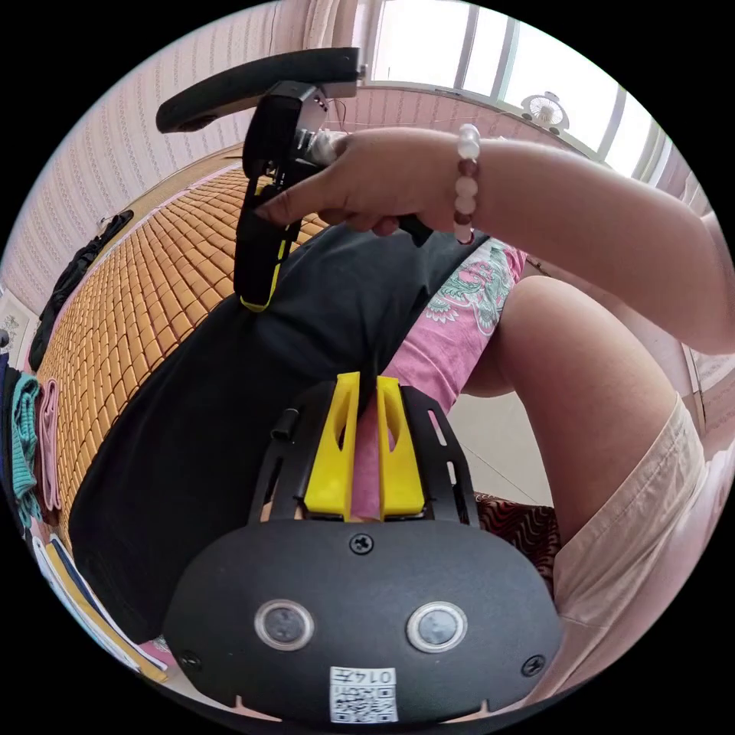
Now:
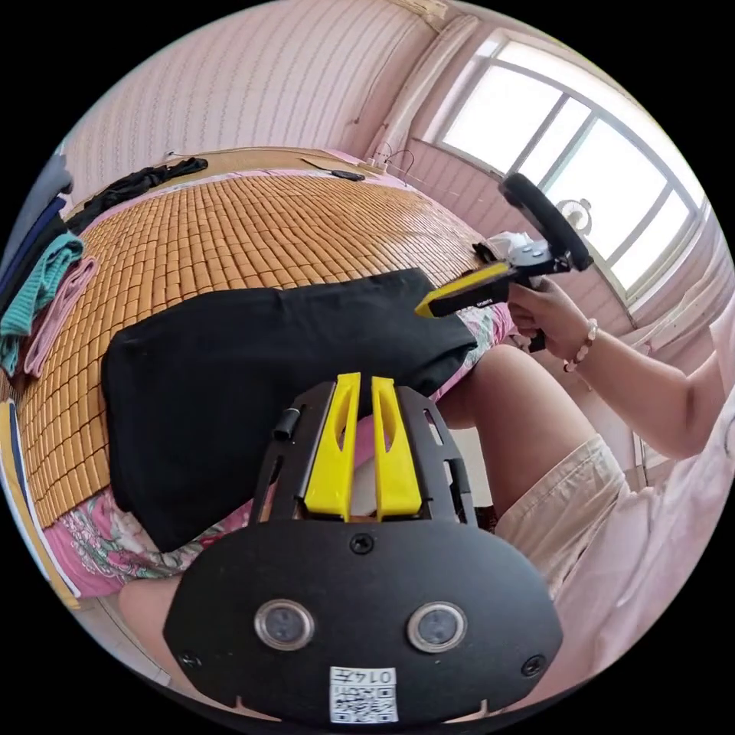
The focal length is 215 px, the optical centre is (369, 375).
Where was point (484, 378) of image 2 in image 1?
[519, 332]
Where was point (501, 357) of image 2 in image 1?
[535, 298]
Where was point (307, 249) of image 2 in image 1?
[226, 254]
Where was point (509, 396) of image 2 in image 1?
[561, 357]
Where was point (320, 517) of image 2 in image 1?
on the gripper
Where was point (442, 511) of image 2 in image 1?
on the gripper
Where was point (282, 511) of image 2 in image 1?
on the gripper
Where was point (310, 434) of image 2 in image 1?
on the gripper
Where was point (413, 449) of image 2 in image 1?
on the gripper
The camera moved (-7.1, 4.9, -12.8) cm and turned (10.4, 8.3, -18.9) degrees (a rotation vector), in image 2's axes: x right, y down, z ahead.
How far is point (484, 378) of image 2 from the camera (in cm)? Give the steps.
Same point in image 1: (519, 332)
Lens distortion: too large to triangulate
Depth by eye ≈ 42.4 cm
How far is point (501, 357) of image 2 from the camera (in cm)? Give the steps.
Same point in image 1: (535, 298)
Lens distortion: too large to triangulate
Depth by eye ≈ 41.8 cm
